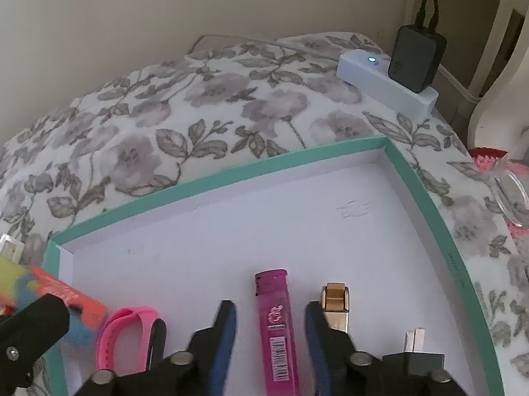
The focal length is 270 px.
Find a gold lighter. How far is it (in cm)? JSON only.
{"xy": [334, 293], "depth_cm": 14.8}
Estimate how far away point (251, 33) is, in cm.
33.7
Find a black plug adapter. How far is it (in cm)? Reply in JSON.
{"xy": [419, 50], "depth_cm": 17.3}
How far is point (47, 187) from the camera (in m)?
0.24
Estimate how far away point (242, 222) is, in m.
0.19
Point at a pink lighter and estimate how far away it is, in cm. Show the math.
Position in the image: (271, 283)
Endpoints: (260, 336), (293, 332)
Size in pixels = √((293 − 260)² + (336 − 332)²) = 33 px
Physical size ≈ 1.9 cm
Distance = focal length × physical size ÷ size in pixels = 270 × 1.9 ÷ 33 = 15.5 cm
